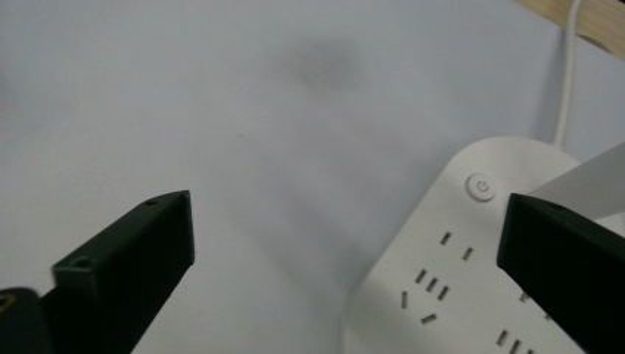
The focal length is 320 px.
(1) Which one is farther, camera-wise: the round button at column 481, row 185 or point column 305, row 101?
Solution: point column 305, row 101
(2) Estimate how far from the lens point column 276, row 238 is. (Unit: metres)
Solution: 0.195
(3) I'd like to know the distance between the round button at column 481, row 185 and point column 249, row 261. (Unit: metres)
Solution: 0.138
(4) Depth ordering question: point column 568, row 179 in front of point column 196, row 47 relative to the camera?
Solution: yes
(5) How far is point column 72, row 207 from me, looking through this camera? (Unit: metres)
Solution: 0.205
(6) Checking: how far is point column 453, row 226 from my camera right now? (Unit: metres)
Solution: 0.166
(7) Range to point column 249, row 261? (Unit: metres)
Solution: 0.190
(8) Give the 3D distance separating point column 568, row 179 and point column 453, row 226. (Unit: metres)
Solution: 0.053
